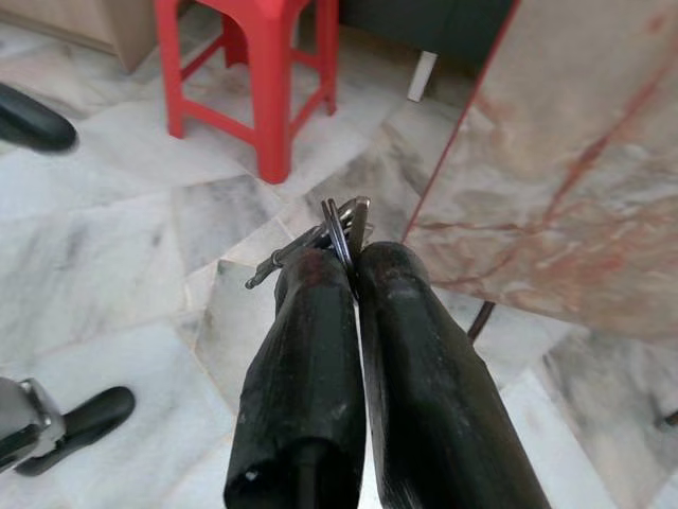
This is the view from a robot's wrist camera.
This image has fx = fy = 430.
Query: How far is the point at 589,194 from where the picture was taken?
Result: 47.9 cm
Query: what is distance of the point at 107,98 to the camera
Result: 107.7 cm
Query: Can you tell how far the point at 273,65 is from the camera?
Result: 80.7 cm
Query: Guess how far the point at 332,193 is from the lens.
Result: 103.6 cm
